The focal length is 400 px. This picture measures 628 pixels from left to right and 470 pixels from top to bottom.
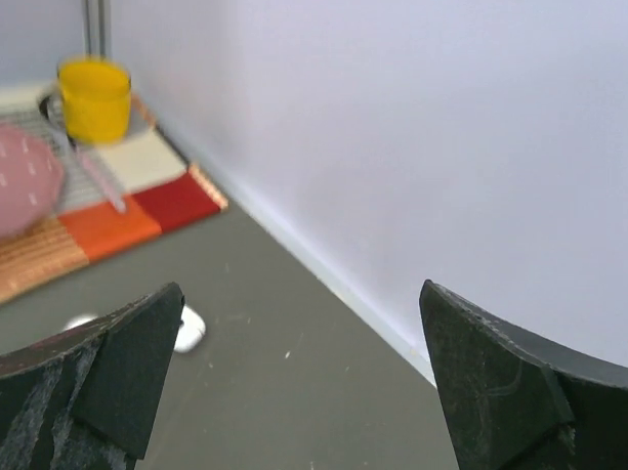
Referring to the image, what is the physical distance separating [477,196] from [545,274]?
104 millimetres

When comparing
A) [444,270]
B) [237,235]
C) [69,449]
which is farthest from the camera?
[237,235]

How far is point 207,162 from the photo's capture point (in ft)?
2.081

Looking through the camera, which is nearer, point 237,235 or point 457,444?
point 457,444

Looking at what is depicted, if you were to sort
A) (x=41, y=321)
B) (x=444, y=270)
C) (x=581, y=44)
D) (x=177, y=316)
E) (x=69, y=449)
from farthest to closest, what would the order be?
(x=444, y=270)
(x=41, y=321)
(x=581, y=44)
(x=177, y=316)
(x=69, y=449)

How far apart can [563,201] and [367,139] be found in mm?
209

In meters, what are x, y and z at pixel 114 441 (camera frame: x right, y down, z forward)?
(-0.049, 0.051, 0.096)

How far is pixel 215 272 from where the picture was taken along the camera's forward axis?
512 mm

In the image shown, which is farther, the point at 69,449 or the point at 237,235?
the point at 237,235

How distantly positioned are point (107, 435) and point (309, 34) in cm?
45.0

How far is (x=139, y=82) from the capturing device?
0.682 metres

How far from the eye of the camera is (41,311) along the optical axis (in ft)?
1.337

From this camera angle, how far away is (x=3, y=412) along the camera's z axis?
61mm

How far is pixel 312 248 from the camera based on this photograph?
586 mm

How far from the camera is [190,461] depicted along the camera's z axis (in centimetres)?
37.2

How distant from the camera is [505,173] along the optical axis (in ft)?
1.264

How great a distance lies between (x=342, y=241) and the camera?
0.554m

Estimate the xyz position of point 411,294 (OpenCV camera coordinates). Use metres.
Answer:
(0.126, 0.077, 0.521)

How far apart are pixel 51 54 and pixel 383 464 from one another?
30.21 inches

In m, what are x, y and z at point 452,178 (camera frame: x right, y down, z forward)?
(0.145, -0.059, 0.420)

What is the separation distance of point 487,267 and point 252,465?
1.044 feet

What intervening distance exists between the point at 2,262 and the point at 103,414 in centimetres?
43.2

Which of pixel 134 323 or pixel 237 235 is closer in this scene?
pixel 134 323
